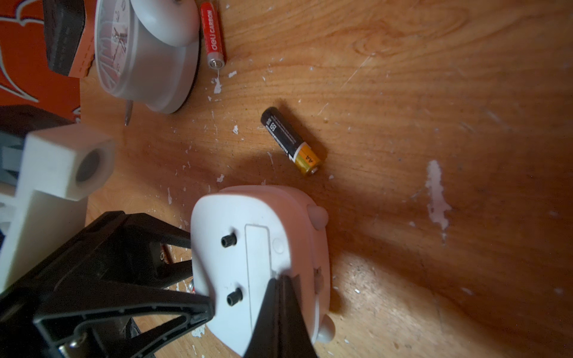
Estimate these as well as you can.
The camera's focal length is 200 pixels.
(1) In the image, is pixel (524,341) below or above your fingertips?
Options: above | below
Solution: below
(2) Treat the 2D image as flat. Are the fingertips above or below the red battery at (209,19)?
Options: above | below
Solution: below
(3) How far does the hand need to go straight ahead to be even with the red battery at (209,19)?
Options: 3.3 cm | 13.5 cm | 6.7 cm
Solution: 13.5 cm
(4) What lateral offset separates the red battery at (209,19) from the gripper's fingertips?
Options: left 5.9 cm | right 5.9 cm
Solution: left 5.9 cm
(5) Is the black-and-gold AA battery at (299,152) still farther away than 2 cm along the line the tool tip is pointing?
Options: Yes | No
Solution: Yes
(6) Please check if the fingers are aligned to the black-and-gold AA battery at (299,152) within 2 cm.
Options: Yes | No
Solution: No
